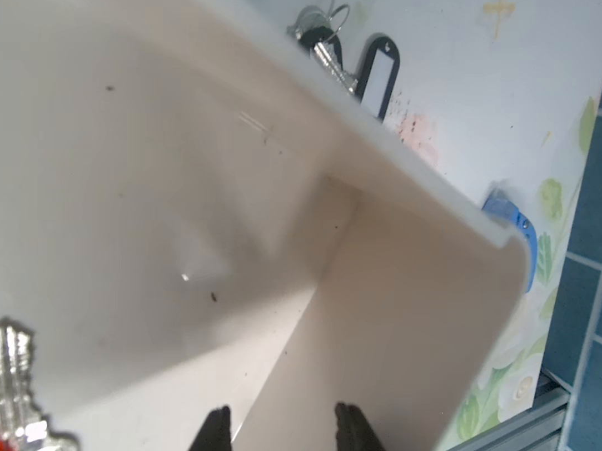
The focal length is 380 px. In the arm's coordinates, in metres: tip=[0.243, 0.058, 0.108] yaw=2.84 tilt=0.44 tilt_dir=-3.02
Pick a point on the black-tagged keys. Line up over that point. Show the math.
Black-tagged keys: pixel (376, 74)
Spot straight below the gripper: (198, 265)
Error right in the image ≈ 0.096 m
Error up in the image ≈ 0.083 m
Image right, in the arm's axes = (cos(yaw), sin(yaw)) = (cos(2.84), sin(2.84)) = (-0.955, 0.297)
Image up, in the arm's axes = (-sin(yaw), cos(yaw)) = (-0.297, -0.955)
Move = error right · image right + error up · image up = 0.096 · (-0.955, 0.297) + 0.083 · (-0.297, -0.955) = (-0.116, -0.051) m
Target = tip + move = (0.243, 0.058) + (-0.116, -0.051) = (0.127, 0.007) m
Length of the move = √((-0.116)² + (-0.051)²) = 0.127 m
Lined up to begin with (within 0.02 m)? 0.127 ≥ 0.02, so no
